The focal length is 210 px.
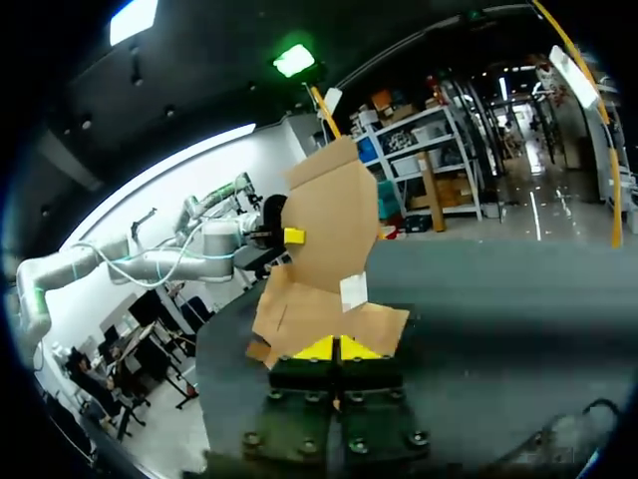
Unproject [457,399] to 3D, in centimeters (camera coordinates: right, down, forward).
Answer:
(13.8, 16.0, 16.1)

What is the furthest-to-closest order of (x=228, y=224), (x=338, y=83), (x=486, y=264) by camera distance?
(x=338, y=83) → (x=228, y=224) → (x=486, y=264)

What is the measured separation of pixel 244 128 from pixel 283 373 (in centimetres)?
354.8

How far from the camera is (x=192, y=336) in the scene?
54.77 inches

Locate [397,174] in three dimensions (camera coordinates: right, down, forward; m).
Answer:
(0.927, -1.191, 2.780)

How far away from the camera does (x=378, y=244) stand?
67.7 cm

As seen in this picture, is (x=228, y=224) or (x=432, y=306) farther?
(x=228, y=224)

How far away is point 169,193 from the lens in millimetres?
2331

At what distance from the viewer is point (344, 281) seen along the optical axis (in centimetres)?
28.7

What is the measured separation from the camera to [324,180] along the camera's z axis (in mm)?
291

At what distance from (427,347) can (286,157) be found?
12.730ft

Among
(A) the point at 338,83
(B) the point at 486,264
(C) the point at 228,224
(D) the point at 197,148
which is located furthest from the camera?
(A) the point at 338,83

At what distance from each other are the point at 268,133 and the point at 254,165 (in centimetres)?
73.6

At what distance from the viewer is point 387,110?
2180 mm

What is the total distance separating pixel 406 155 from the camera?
2.454 meters

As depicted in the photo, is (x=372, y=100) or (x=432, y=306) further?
(x=372, y=100)

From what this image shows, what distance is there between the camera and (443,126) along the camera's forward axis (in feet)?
6.640

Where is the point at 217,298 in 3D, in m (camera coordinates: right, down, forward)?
(-1.612, 0.596, 2.551)

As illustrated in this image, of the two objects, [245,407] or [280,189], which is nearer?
[245,407]

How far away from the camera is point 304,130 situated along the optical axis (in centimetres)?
338.8

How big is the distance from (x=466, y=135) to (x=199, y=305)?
4039 mm

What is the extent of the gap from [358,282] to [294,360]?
0.189 metres

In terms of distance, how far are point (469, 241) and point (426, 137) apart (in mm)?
2273
